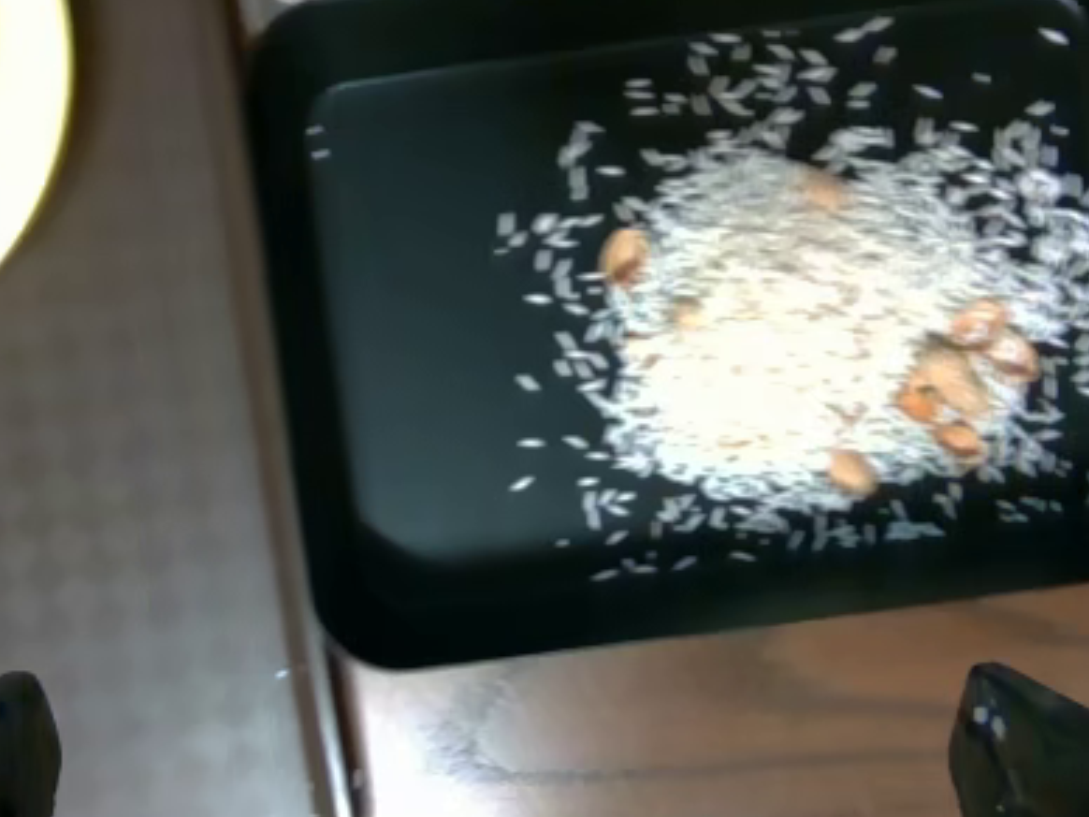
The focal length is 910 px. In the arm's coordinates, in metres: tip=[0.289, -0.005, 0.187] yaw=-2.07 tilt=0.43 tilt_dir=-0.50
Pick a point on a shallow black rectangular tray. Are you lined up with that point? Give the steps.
Shallow black rectangular tray: pixel (442, 80)
Where the gripper would land: (490, 528)
Gap right in the image ≈ -0.015 m
Gap up in the image ≈ 0.141 m
Image right, in the arm's axes = (cos(yaw), sin(yaw)) = (cos(-2.07), sin(-2.07)) = (-0.479, -0.878)
Image up, in the arm's axes = (-sin(yaw), cos(yaw)) = (0.878, -0.479)
Move = gap right × image right + gap up × image up = -0.015 × (-0.479, -0.878) + 0.141 × (0.878, -0.479) = (0.131, -0.054) m
Goal = tip + move = (0.289, -0.005) + (0.131, -0.054) = (0.420, -0.059) m
Distance to move = √(0.131² + (-0.054)²) = 0.142 m
Lined up (within 0.02 m)? 0.142 ≥ 0.02, so no
